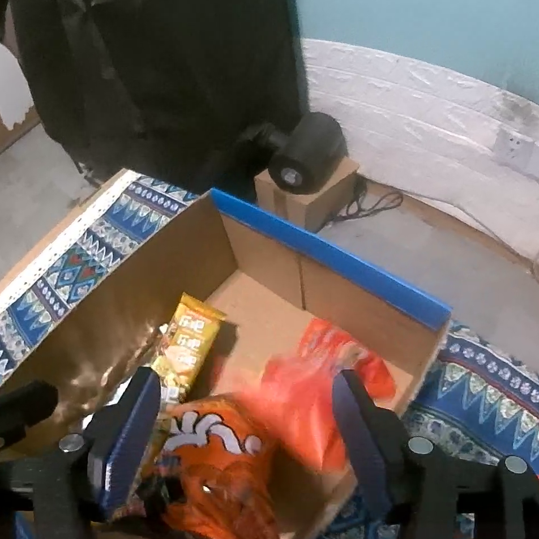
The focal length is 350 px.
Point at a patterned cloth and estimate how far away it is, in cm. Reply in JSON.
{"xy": [514, 410], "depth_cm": 22.3}
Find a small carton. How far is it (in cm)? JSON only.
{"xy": [321, 202], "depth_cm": 82.2}
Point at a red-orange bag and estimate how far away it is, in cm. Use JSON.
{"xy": [311, 393], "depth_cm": 20.7}
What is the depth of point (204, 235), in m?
0.319
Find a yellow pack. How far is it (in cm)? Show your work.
Location: (189, 343)
Edge pixels: (162, 340), (204, 362)
Apparent span = sqrt((204 - 162)**2 + (362 - 340)**2) = 47 px
Physical span ~ 4.0 cm
Distance = focal length * physical span / apparent span = 350 * 4.0 / 47 = 29.8 cm
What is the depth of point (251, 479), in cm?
16.4
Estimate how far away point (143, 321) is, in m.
0.315
